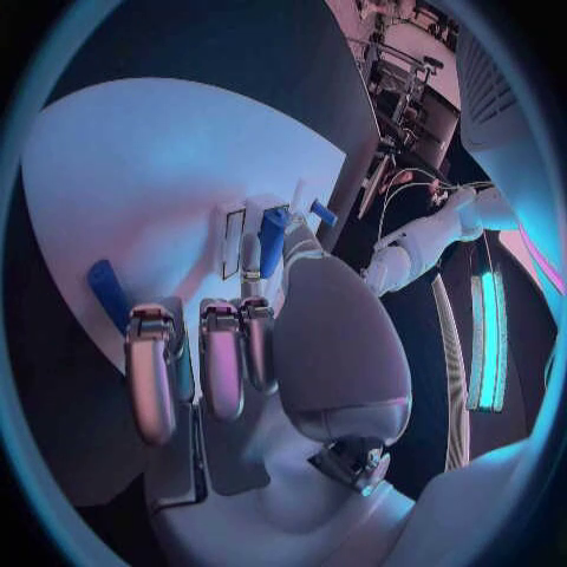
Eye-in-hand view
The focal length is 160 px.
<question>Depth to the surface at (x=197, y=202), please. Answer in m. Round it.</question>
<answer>0.09m</answer>
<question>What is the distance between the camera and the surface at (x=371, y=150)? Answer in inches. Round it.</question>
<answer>17in</answer>
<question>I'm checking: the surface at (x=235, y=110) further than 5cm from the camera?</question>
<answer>yes</answer>
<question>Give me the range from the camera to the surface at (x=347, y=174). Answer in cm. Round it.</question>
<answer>34cm</answer>
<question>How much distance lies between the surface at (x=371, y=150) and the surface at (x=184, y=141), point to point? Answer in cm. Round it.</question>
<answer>61cm</answer>
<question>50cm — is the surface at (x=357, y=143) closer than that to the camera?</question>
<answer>yes</answer>
